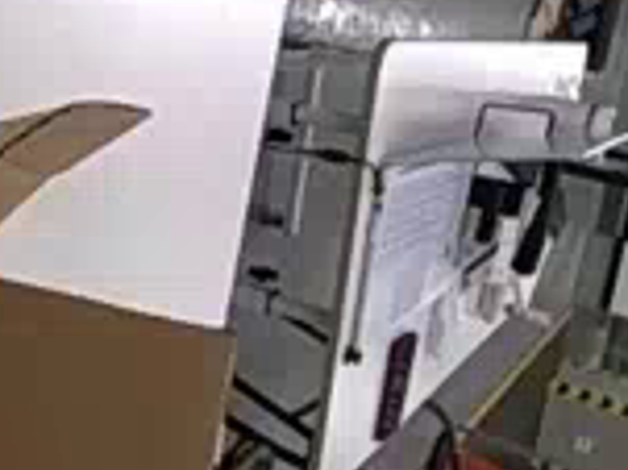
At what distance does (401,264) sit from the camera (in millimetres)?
1203

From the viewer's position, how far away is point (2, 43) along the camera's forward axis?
1.186 feet

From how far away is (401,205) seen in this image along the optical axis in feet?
3.76

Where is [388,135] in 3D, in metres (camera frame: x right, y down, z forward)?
(0.089, -0.121, 1.081)

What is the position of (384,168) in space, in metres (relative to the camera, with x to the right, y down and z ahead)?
(0.082, -0.080, 1.064)

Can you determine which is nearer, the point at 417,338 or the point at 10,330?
the point at 10,330

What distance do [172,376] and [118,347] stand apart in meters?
0.01

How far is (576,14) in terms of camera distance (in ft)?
15.94

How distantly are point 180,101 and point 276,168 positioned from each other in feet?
6.18

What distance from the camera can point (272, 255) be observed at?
2.52 metres

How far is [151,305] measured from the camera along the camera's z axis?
1.685 feet

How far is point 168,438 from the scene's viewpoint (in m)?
0.22

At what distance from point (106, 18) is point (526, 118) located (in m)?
1.08

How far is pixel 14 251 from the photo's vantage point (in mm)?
402

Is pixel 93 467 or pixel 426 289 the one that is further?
pixel 426 289

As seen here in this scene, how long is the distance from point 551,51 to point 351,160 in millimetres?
780

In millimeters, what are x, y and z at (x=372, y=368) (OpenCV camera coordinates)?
(76, 175, 1218)

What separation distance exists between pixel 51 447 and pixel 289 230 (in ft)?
7.09

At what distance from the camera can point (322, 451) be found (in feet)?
3.78

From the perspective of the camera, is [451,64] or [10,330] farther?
[451,64]

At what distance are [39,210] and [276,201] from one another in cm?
197.2
